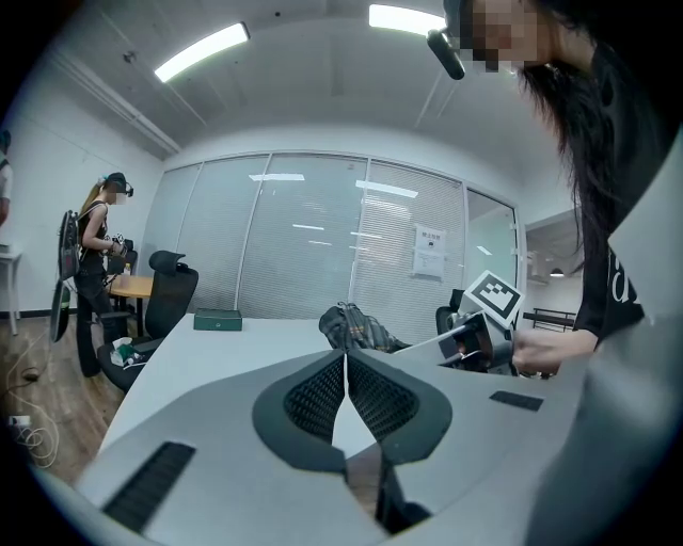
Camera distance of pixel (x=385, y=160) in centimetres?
141
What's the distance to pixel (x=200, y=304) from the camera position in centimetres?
137
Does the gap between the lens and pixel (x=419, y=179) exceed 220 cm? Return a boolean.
False
